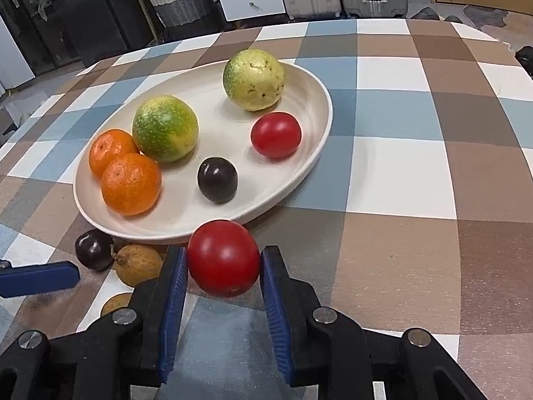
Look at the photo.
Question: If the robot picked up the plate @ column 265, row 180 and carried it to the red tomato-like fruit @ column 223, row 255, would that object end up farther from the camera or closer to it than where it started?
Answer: Closer.

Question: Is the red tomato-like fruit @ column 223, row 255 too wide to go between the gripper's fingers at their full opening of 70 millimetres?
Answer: No.

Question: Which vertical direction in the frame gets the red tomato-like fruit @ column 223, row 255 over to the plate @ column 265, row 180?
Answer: Up.

